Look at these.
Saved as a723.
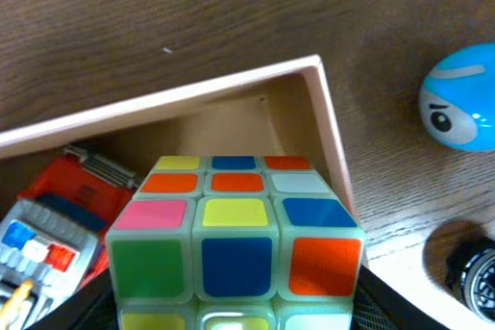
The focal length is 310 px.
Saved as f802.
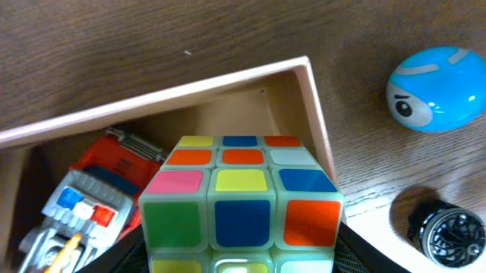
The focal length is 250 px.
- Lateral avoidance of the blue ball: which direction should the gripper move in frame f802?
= left
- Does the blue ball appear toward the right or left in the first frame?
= right
